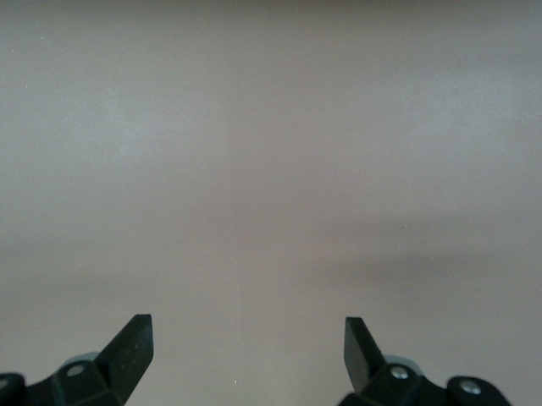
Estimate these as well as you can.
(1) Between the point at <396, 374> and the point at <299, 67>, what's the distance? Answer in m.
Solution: 0.514 meters.
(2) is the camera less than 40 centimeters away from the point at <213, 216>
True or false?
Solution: False.
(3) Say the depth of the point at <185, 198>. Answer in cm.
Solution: 56.0 centimeters.
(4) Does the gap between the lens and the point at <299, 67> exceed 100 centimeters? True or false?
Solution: False.
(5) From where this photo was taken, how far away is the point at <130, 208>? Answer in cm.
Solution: 56.0 centimeters.
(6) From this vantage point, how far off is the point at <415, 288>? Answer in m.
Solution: 0.591 meters.
